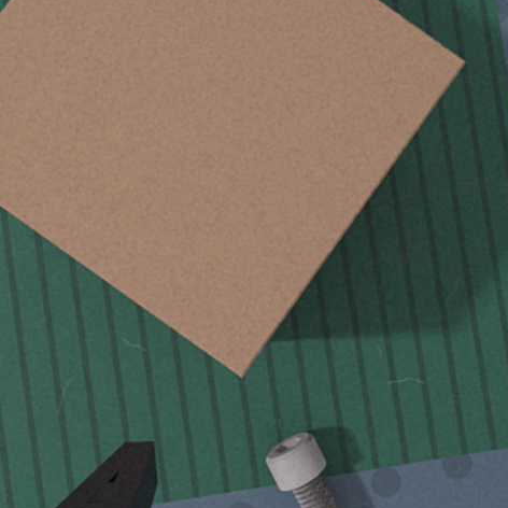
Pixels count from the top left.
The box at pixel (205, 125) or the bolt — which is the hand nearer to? box
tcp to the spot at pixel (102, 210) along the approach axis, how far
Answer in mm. 104
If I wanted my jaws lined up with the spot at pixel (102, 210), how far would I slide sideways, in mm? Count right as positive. -82
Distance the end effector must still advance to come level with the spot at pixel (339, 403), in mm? 155
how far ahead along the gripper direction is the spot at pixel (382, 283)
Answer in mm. 178
